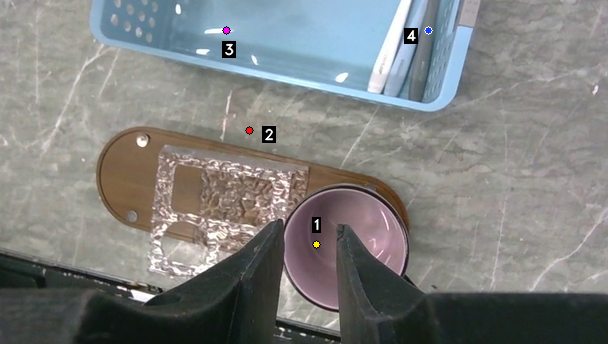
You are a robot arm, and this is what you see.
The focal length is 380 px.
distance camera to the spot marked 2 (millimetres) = 385
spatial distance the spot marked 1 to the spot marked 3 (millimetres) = 227
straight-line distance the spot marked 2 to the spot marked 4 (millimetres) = 193
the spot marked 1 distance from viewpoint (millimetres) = 335
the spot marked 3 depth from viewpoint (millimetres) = 383
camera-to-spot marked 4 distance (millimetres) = 342
